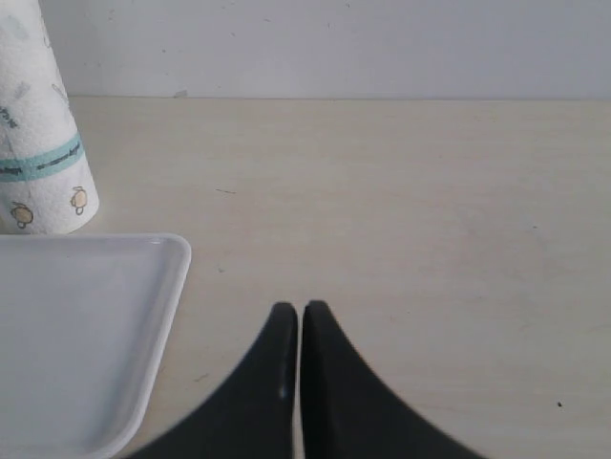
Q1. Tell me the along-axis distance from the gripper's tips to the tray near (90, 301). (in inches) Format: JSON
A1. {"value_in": 8.3}

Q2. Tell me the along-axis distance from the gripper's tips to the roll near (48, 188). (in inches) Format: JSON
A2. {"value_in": 11.0}

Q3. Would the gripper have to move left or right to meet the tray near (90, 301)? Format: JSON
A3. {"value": "left"}

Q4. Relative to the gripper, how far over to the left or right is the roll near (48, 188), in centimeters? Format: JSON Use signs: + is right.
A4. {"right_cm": -21.0}

